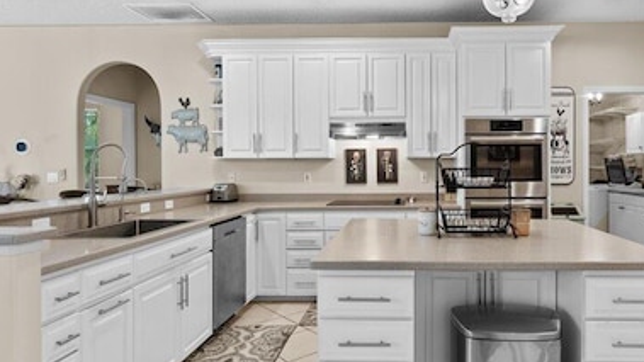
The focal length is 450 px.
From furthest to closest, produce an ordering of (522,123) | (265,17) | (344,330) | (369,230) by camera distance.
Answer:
(265,17), (522,123), (369,230), (344,330)

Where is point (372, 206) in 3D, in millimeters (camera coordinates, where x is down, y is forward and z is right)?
(235, 4256, 508)

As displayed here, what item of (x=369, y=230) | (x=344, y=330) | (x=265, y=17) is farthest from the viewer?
(x=265, y=17)

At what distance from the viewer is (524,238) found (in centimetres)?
204

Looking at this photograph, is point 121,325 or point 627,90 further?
point 627,90

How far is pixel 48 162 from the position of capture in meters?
5.64

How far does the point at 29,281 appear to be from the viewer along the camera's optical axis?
1.78 meters

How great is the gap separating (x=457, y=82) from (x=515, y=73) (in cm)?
55

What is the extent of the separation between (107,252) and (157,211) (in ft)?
5.50

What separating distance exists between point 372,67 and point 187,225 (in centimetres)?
233

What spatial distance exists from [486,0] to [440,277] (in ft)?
4.18

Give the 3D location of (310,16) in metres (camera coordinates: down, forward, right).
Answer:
(-1.68, 4.66, -0.09)

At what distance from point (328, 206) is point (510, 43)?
231 centimetres

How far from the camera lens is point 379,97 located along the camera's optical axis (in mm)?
4437

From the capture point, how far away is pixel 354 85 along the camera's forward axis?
4.50m

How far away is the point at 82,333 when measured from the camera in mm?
2216

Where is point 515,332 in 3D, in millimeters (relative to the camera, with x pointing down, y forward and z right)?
(580, 1647, 746)

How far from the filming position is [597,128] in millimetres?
7018

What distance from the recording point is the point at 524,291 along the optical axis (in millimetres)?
1901

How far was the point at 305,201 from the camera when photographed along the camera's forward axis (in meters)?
4.98

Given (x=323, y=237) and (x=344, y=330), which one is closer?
(x=344, y=330)

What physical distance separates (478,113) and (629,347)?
2.83m

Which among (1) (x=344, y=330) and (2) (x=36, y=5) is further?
(2) (x=36, y=5)
